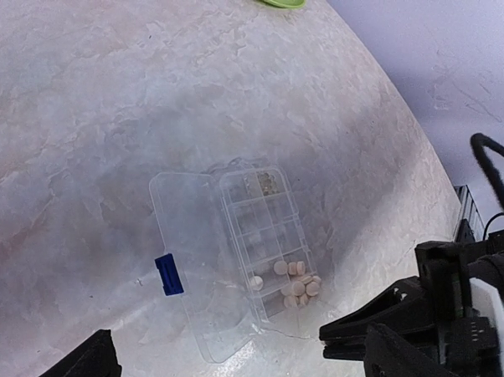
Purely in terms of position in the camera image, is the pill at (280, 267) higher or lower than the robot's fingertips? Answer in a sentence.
The pill at (280, 267) is higher in the camera image.

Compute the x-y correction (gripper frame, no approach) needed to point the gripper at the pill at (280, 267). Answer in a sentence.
Move the gripper 3.8cm right and 7.8cm down.

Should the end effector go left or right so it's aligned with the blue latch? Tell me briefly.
Left, I think.

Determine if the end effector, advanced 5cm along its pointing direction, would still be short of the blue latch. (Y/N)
Y.

